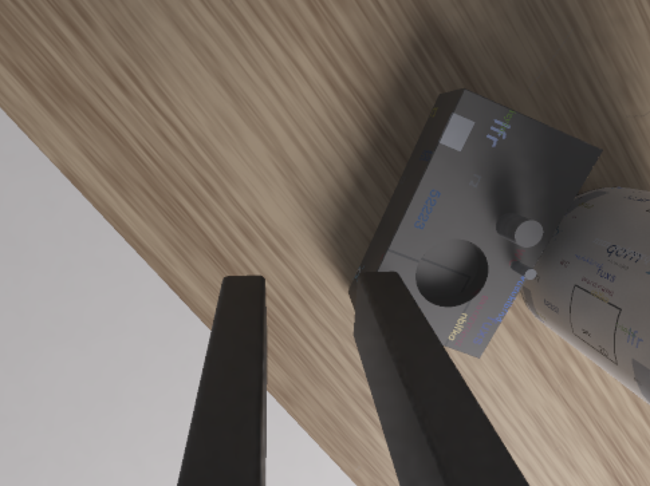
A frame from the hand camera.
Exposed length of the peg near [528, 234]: 1.4 cm
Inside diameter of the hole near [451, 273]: 3.1 cm
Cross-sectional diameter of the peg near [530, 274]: 0.4 cm
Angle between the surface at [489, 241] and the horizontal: 0°
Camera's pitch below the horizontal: 73°
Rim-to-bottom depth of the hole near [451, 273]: 0.9 cm
